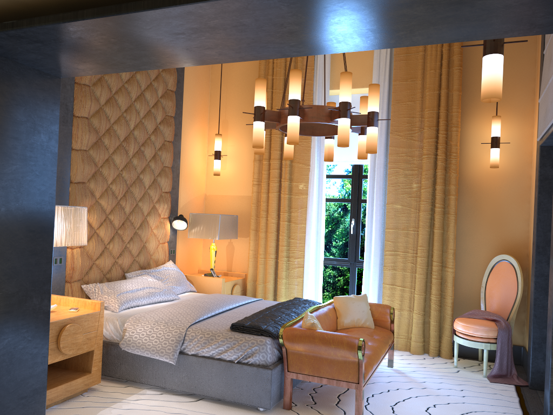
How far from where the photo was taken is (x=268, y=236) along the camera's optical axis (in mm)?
5858

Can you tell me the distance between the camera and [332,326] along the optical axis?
4.38m

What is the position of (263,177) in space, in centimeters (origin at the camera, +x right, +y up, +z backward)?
(-16, 49, -590)

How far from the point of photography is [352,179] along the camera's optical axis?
5958mm

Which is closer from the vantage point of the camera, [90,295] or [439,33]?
[439,33]

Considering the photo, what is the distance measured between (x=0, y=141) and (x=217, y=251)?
4.21 m

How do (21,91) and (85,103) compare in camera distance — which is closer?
(21,91)

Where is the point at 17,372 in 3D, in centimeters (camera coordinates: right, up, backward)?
(-130, -78, -241)

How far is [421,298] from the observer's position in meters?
5.16

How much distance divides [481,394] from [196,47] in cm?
363

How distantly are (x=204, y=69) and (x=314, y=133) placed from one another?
2.76 m

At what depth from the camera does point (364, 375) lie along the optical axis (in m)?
3.35

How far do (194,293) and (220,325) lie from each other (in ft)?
5.37

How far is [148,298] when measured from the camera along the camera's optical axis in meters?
4.47

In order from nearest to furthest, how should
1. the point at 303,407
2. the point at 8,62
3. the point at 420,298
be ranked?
the point at 8,62, the point at 303,407, the point at 420,298

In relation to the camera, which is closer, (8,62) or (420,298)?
(8,62)

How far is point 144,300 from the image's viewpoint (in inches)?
174

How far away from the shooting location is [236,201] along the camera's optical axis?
247 inches

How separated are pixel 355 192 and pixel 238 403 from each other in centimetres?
321

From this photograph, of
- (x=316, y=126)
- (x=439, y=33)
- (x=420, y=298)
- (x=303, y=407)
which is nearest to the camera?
(x=439, y=33)

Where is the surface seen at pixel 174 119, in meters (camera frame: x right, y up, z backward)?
(-1.20, 1.16, -5.64)

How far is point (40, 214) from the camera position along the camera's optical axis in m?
2.50

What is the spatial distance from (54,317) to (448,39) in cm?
308
